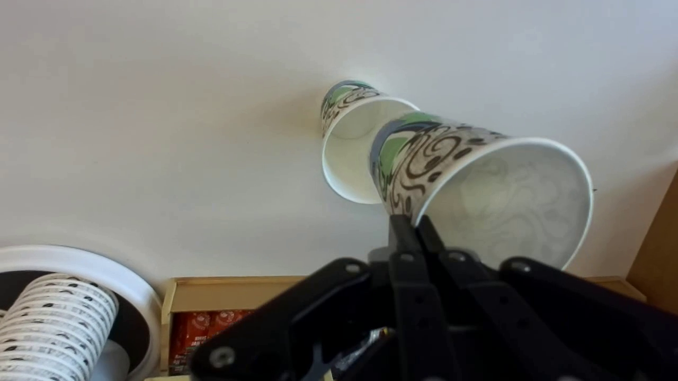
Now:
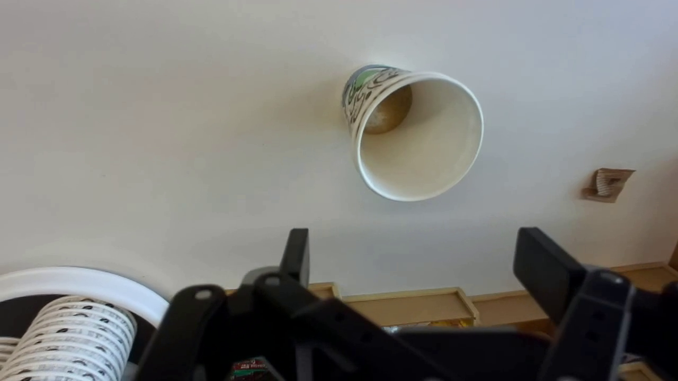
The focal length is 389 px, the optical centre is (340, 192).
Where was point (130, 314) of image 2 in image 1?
[113, 294]
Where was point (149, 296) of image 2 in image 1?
[132, 278]
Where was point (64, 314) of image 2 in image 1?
[50, 290]
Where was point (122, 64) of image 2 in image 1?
[120, 61]
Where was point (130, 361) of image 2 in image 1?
[110, 338]
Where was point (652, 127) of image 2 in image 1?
[613, 151]
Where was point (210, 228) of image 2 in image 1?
[194, 218]
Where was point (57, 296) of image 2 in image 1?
[44, 273]
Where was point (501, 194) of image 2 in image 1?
hidden
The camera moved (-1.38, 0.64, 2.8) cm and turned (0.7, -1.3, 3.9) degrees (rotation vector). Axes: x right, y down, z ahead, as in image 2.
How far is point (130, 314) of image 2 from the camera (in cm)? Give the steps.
Match in image 1: (113, 294)
Lens distortion: small
Corrected for the turn = (113, 294) rotated by (-0.7, 1.3, -3.9) degrees = (131, 313)
Parallax in x = 131 - 130 = 1 px, too small to triangulate
Depth by eye ~ 39.0 cm
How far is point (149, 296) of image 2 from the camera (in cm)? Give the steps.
Match in image 1: (132, 278)
Lens distortion: small
Corrected for the turn = (132, 278) rotated by (-0.7, 1.3, -3.9) degrees = (149, 296)
Parallax in x = 149 - 149 = 0 px, too small to triangulate
Depth by eye ~ 39.7 cm
